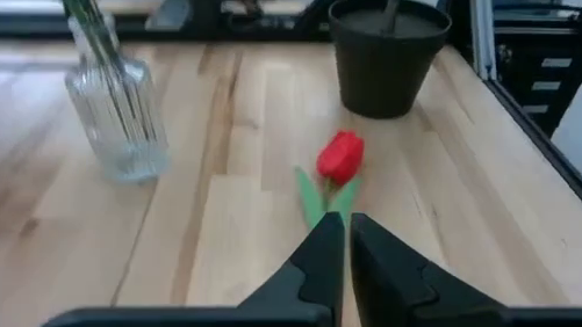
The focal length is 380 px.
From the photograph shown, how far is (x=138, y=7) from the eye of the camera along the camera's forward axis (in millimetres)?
604

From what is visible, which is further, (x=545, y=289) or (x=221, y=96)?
(x=221, y=96)

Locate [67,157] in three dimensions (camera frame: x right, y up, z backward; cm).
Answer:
(-20.3, 0.6, -35.2)

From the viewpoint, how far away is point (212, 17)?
528mm

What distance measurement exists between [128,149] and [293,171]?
0.453ft

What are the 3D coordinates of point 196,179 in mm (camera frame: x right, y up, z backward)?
(-81, -14, -331)

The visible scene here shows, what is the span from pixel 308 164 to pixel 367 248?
10.48 inches

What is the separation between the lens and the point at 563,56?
1.823ft

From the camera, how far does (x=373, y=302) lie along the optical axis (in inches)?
3.04

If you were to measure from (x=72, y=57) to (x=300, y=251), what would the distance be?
0.530 m

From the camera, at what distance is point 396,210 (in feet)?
0.995

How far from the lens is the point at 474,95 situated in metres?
0.443

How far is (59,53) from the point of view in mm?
508

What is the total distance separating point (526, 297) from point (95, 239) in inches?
12.07

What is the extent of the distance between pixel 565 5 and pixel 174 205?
680mm

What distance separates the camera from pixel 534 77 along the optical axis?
0.576m

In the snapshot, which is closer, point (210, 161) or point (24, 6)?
point (210, 161)

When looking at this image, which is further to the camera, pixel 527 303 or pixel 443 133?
pixel 443 133

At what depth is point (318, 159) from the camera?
33.9cm

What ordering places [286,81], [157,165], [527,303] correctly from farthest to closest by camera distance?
[286,81]
[157,165]
[527,303]

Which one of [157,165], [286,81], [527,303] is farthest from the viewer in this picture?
[286,81]

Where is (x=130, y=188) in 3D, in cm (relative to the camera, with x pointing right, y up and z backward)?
(-13.4, -2.1, -32.3)

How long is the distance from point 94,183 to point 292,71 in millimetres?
266
